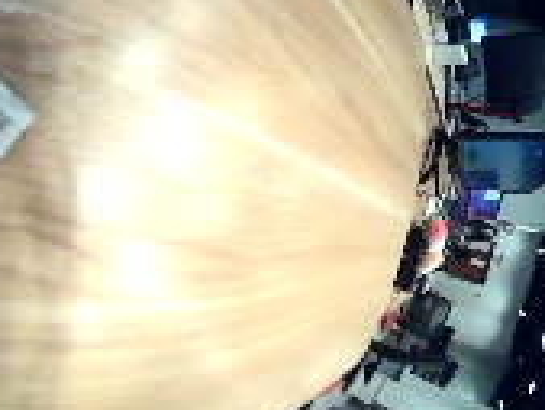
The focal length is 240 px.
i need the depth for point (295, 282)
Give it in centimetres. 19.8 cm
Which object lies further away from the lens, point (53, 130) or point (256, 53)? point (256, 53)
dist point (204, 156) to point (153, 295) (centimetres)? 7.6 cm
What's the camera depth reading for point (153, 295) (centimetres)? 11.0 cm
